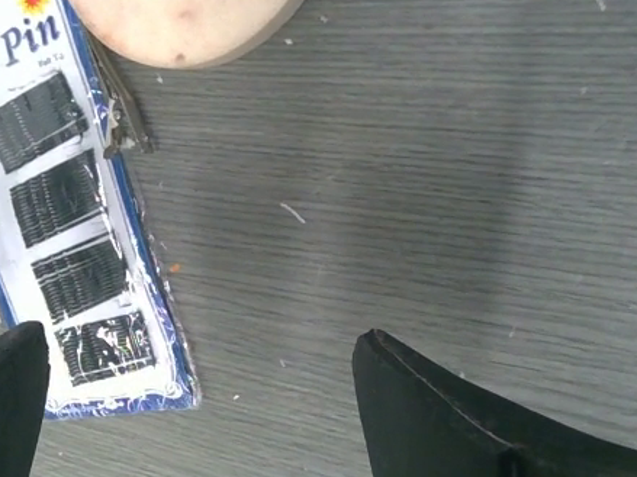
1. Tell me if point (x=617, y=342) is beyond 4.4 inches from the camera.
yes
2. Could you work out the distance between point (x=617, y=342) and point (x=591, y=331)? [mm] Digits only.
7
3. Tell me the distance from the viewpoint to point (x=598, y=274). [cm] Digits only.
17.9
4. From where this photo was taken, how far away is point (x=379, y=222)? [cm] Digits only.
19.2
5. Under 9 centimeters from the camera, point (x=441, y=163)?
no
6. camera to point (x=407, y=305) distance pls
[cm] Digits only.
19.5
